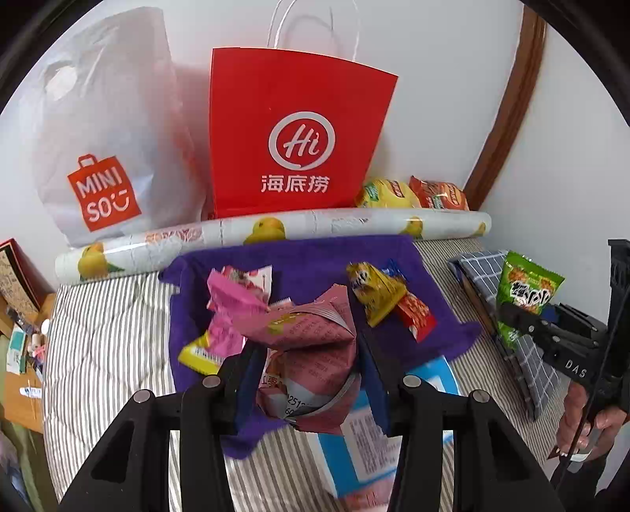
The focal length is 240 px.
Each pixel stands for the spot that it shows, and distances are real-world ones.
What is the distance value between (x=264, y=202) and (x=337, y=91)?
0.592 ft

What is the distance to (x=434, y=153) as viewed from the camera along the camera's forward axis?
1.571 feet

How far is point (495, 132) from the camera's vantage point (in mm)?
434

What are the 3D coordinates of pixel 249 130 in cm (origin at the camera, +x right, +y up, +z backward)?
(-7.0, 16.3, -23.5)

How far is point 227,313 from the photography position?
0.205 m

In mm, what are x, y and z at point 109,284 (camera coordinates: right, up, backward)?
(-286, -15, -255)

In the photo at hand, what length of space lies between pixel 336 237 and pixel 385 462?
0.283 meters

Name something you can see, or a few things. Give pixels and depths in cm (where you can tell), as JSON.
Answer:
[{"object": "roll", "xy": [335, 225], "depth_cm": 32.8}, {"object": "plastic bag", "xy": [99, 138]}, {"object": "paper bag", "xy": [291, 130], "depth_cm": 25.0}, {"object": "towel", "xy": [315, 260], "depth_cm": 33.7}, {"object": "bed", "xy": [110, 335], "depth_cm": 21.5}]

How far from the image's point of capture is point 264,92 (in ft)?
0.662

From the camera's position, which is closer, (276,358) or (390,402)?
(390,402)

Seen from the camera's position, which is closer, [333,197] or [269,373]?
[269,373]

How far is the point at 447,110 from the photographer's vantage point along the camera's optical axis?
389 millimetres

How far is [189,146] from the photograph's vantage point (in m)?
0.259

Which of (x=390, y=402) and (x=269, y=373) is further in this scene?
(x=269, y=373)

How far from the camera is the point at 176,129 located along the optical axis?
0.220 meters

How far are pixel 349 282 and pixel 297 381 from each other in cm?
24.4

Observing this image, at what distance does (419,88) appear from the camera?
0.338m

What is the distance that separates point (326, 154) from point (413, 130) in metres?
0.281
